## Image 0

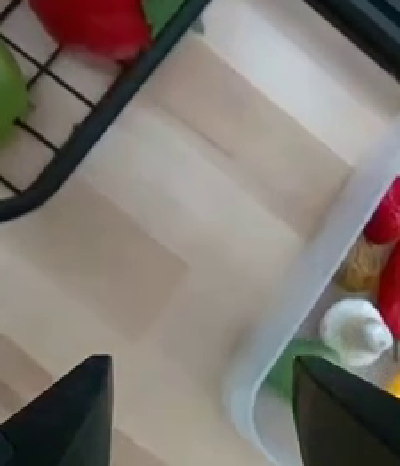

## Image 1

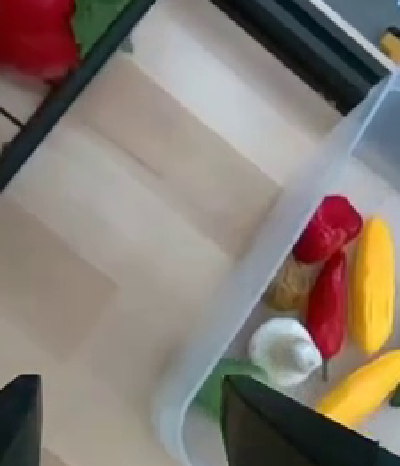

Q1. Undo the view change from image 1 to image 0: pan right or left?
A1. right

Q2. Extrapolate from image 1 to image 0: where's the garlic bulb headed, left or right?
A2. right

